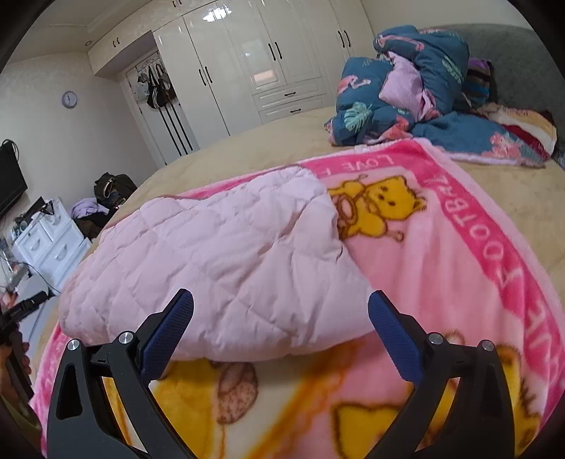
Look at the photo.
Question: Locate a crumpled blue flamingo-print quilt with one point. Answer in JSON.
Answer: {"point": [406, 87]}

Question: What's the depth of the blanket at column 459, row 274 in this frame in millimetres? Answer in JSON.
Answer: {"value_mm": 189}

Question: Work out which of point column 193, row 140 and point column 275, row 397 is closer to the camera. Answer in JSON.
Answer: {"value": "point column 275, row 397"}

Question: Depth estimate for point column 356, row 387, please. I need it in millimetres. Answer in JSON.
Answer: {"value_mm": 154}

